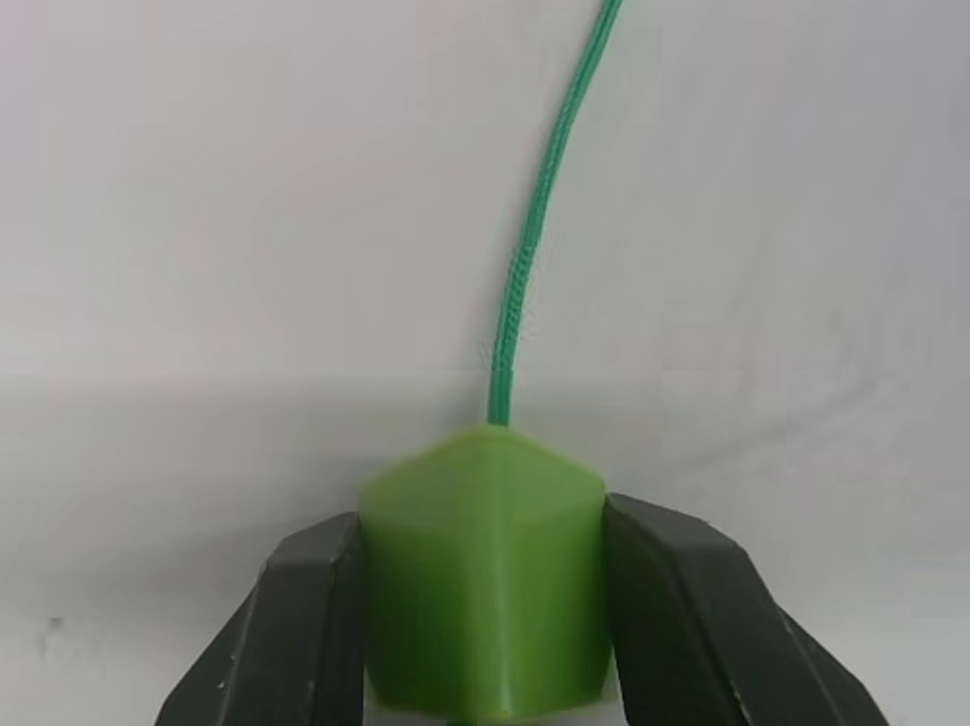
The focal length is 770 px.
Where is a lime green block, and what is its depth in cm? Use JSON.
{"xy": [485, 526], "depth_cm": 8.2}
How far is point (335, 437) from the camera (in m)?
0.113
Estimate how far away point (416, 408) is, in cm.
11.1
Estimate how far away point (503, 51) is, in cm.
11.0
